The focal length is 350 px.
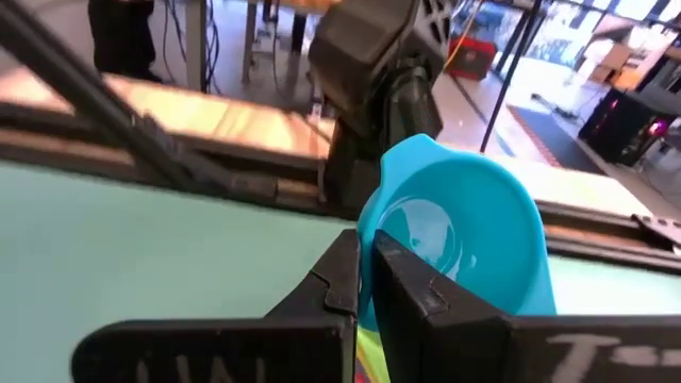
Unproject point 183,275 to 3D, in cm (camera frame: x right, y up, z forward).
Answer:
(-9.6, -5.3, 21.3)

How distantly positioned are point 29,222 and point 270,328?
0.855 ft

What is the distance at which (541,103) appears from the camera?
3.257 metres

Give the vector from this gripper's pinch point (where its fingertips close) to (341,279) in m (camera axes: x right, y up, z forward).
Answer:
(-0.010, 0.000, -0.036)

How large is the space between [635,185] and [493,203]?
301.5 cm

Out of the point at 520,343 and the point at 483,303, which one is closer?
the point at 520,343

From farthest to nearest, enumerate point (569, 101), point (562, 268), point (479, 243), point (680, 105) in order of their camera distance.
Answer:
point (569, 101) > point (680, 105) > point (562, 268) > point (479, 243)

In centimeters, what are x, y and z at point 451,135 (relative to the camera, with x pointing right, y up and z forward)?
(75.9, 35.9, 231.5)

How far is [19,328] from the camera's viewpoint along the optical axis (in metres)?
0.171

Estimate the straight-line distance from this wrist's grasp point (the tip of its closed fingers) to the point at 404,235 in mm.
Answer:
23

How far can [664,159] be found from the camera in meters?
2.627

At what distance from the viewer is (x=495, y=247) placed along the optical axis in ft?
0.409

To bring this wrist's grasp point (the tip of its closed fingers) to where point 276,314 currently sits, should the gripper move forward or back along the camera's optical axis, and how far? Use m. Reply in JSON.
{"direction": "back", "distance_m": 0.049}

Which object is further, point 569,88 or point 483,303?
point 569,88

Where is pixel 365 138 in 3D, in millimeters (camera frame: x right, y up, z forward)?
(19, 35, 244)

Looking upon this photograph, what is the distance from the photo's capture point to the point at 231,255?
0.762 ft

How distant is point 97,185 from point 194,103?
0.537 feet

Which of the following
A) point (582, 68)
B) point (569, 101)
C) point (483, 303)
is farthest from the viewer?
point (582, 68)

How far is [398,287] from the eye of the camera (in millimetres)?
73

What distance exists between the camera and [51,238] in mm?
211

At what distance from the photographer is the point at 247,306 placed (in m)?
0.207

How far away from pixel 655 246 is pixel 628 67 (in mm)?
4069

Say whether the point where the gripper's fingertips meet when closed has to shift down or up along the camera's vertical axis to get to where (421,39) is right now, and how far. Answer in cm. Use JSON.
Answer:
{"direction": "up", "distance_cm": 10.3}

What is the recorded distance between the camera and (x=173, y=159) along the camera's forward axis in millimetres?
247

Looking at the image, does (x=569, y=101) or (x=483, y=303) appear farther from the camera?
(x=569, y=101)

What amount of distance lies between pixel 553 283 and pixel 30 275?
0.359 metres

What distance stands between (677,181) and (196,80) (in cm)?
318.3
